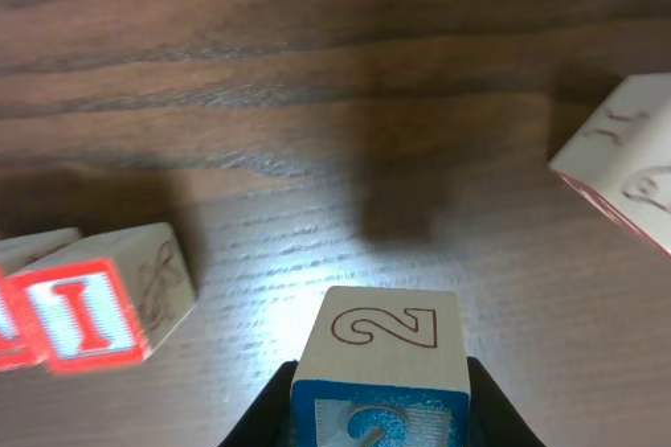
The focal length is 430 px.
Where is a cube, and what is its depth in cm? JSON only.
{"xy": [107, 295], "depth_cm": 10.6}
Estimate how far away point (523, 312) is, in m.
0.136
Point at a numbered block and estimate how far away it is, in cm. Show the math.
Pixel: (381, 374)
Endpoints: (294, 381), (467, 381)
Size in pixels = 467 - 294 = 173 px
Actual size ≈ 2.9 cm
Depth = focal length × actual size / size in pixels = 430 × 2.9 / 173 = 7.2 cm
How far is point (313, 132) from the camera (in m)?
0.121
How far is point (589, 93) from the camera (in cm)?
11.5
